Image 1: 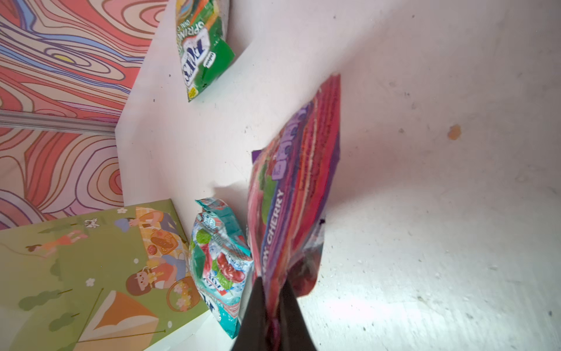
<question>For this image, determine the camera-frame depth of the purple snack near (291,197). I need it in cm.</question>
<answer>8.3cm.</answer>
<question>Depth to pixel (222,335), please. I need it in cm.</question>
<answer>29.4cm.</answer>
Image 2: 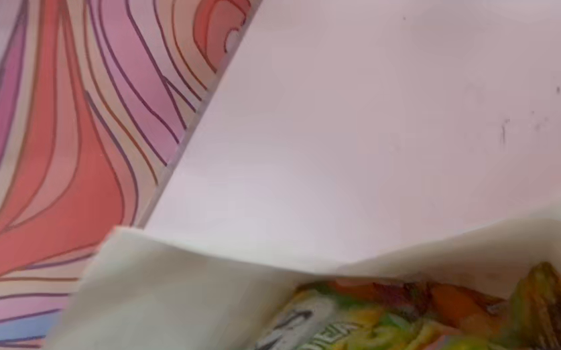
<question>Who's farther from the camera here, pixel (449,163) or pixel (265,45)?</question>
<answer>Pixel (265,45).</answer>
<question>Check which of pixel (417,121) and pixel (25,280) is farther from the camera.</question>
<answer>Pixel (25,280).</answer>
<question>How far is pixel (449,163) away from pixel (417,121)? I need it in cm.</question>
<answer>4.8cm.</answer>
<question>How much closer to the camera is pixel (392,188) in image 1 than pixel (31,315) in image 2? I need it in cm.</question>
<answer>37.2cm.</answer>
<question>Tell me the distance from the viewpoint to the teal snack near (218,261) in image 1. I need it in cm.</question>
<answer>19.8cm.</answer>
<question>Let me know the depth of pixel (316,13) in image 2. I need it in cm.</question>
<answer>49.2cm.</answer>
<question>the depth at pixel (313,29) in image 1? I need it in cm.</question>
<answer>17.1cm.</answer>
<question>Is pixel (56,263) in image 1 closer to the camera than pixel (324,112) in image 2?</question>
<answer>Yes.</answer>
